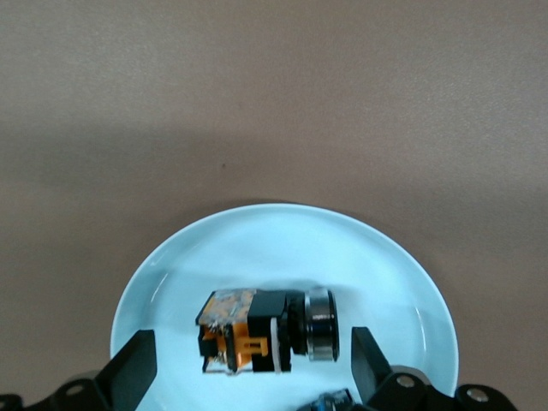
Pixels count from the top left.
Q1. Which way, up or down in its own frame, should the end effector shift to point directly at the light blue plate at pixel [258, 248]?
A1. up

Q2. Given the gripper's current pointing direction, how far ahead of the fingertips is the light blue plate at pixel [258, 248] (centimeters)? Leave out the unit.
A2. 2.1

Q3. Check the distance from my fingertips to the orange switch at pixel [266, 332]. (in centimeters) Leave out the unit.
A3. 1.5

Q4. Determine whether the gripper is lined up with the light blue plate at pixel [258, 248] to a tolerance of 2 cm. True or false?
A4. False

